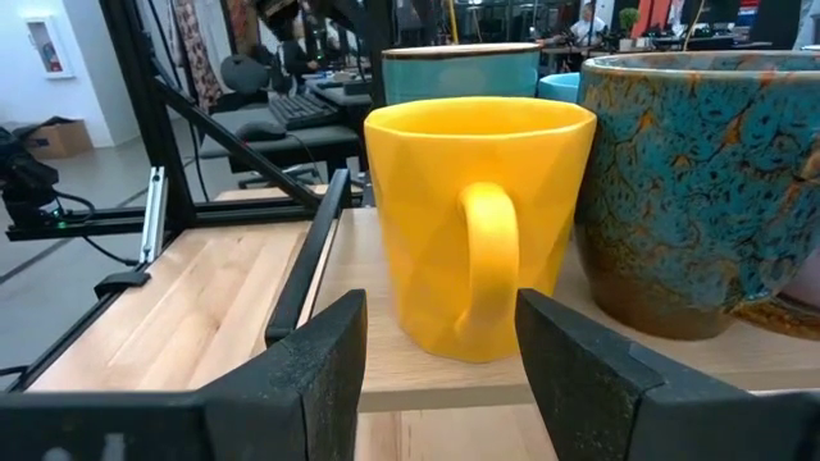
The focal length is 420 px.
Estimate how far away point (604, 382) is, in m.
0.07
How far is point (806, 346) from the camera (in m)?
0.17
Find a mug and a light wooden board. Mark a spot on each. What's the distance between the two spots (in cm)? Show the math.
Mug: at (477, 159), depth ~ 13.2 cm
Light wooden board: at (764, 360), depth ~ 16.9 cm
Gap in the image plane ~ 14.6 cm
Depth gap = 16.9 - 13.2 = 3.7 cm
Total distance = sqrt(gap in the image plane**2 + depth gap**2) = sqrt(14.6**2 + 3.7**2) = 15.1 cm
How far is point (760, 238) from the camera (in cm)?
13.8
